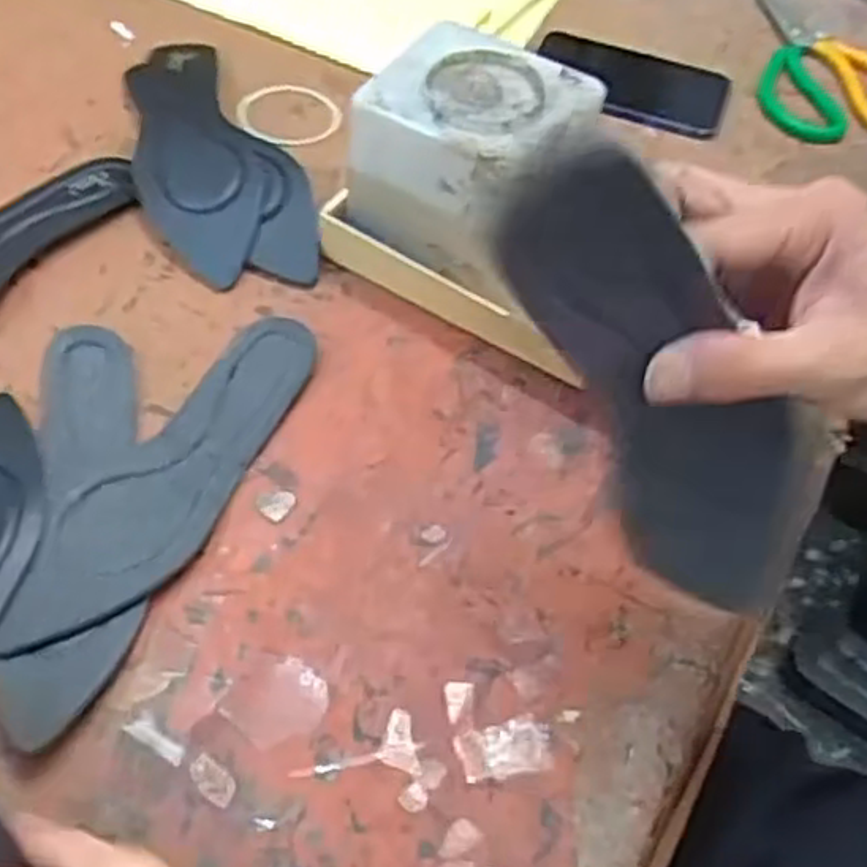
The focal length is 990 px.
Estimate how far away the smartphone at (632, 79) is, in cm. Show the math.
Edges: (536, 50), (727, 101)
Real size parallel to the image plane ~ 14.6 cm
Size in the image = sqrt((727 - 536)**2 + (101 - 50)**2) = 198 px
Distance from the camera = focal length * real size / size in the image = 990 * 14.6 / 198 = 73.0 cm
